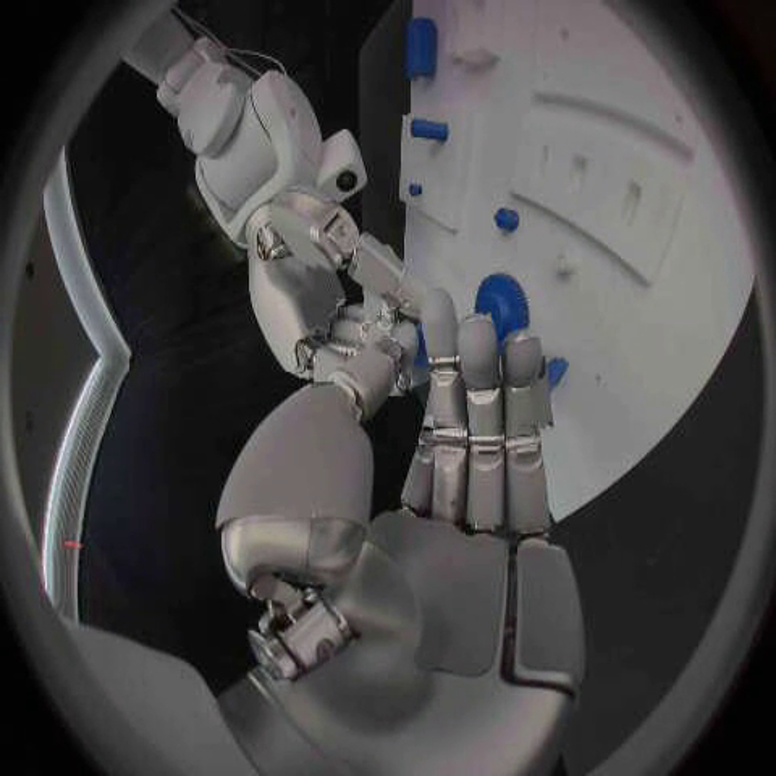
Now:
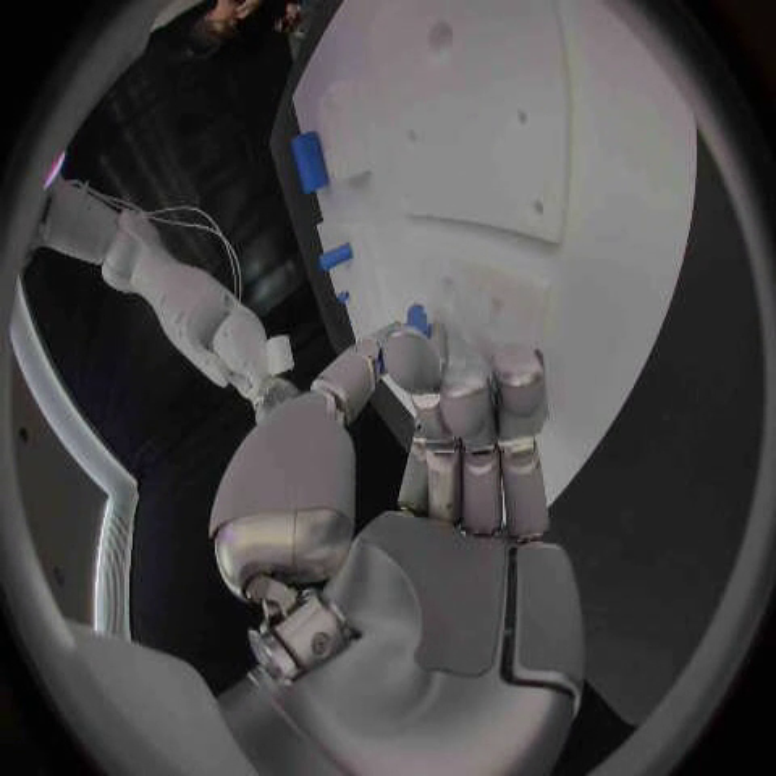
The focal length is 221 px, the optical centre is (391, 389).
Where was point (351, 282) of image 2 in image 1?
[431, 175]
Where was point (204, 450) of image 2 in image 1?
[212, 340]
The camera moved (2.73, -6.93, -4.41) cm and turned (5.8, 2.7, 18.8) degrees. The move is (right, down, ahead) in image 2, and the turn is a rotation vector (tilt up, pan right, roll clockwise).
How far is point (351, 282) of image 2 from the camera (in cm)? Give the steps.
In image 1: (431, 175)
Lens distortion: too large to triangulate
Estimated depth ≈ 27.8 cm
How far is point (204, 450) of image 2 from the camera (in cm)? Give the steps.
In image 1: (212, 340)
Lens distortion: too large to triangulate
Estimated depth ≈ 111.0 cm
